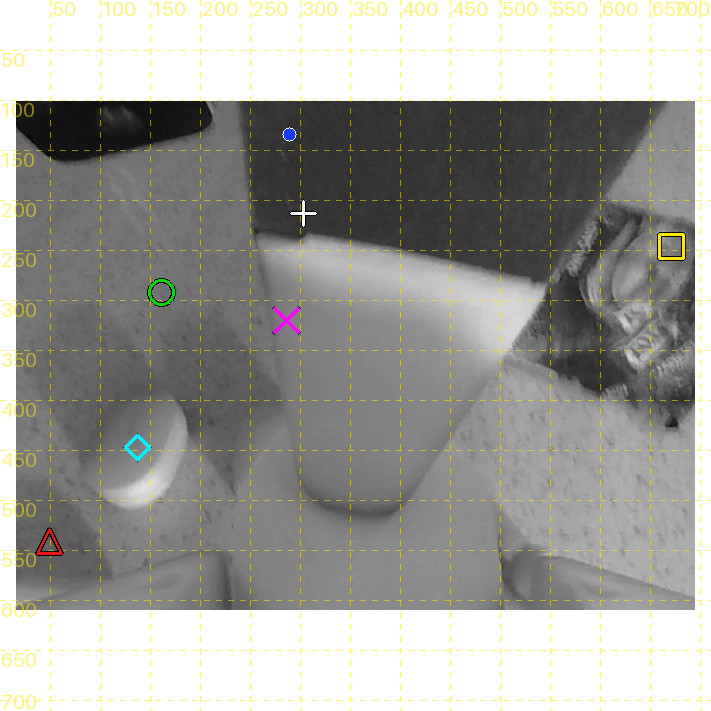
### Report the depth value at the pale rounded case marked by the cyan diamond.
0.276 metres

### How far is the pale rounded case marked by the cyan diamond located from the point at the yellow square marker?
0.279 metres

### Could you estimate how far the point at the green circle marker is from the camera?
0.385 metres

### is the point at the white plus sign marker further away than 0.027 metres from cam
Yes

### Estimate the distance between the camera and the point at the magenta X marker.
0.065 metres

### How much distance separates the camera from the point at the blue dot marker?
0.048 metres

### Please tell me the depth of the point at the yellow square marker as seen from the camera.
0.291 metres

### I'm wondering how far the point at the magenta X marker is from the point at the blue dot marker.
0.022 metres

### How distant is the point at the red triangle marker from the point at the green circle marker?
0.170 metres

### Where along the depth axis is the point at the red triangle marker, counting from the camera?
0.276 metres

